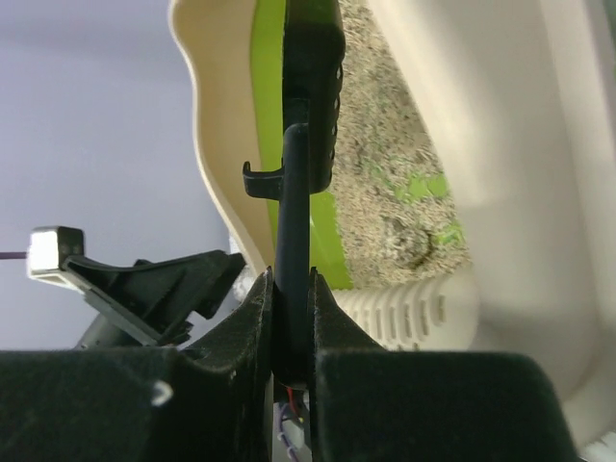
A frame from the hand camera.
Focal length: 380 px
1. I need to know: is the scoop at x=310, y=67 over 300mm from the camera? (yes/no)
No.
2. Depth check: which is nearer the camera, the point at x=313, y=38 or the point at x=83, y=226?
The point at x=313, y=38.
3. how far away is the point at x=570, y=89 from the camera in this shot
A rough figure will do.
116mm.
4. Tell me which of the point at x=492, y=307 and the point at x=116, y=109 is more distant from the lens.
The point at x=116, y=109.
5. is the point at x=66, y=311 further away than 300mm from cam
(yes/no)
Yes.
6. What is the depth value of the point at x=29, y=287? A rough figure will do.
643mm.
